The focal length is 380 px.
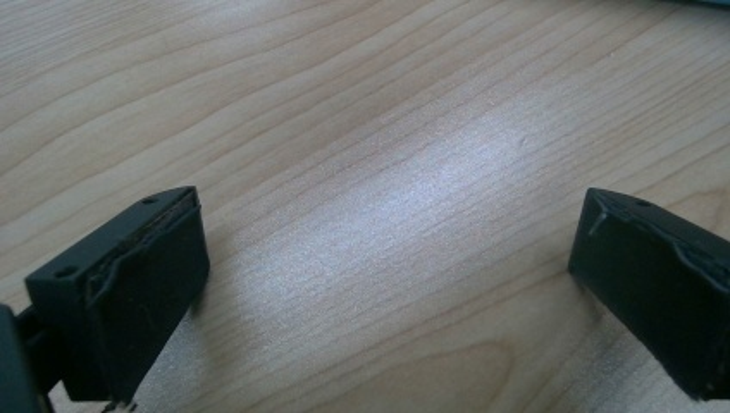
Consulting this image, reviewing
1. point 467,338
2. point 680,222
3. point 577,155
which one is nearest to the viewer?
point 680,222

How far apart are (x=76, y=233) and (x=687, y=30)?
0.677 ft

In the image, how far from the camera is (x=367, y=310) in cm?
9.3

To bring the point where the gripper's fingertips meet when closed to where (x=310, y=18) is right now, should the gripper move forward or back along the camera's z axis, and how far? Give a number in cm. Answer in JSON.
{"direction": "forward", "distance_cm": 1.9}

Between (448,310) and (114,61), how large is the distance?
0.130 meters

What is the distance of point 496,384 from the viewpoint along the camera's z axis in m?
0.087

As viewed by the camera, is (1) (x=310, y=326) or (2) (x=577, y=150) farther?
(2) (x=577, y=150)

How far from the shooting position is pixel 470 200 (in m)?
0.105

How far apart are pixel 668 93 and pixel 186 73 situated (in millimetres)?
157

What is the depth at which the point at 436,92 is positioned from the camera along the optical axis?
4.69 inches

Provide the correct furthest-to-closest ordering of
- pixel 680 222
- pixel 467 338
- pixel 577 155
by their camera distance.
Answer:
pixel 577 155 > pixel 467 338 > pixel 680 222

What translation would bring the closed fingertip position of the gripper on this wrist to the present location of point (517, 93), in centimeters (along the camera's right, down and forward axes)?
(3.9, -3.8, 0.8)

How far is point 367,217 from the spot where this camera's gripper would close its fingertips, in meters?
0.013

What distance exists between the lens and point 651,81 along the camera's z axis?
0.123 meters

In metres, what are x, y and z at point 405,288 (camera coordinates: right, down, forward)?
(0.010, 0.021, 0.095)

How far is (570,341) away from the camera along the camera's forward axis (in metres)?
0.091

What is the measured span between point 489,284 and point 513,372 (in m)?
0.021

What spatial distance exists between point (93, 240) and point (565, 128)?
12.3cm

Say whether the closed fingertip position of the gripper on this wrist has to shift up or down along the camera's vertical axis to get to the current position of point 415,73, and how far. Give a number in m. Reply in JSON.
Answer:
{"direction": "up", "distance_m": 0.046}

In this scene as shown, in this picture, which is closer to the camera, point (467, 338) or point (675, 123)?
point (467, 338)

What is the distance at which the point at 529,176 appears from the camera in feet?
0.355

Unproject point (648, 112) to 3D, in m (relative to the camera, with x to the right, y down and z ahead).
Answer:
(0.090, -0.030, 0.118)

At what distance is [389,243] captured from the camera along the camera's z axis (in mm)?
100

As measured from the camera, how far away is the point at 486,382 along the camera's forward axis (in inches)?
3.42

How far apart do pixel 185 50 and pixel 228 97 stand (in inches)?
1.00

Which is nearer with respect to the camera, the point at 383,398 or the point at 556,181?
the point at 383,398

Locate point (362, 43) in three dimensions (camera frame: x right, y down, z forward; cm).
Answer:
(-0.1, -5.5, 12.6)
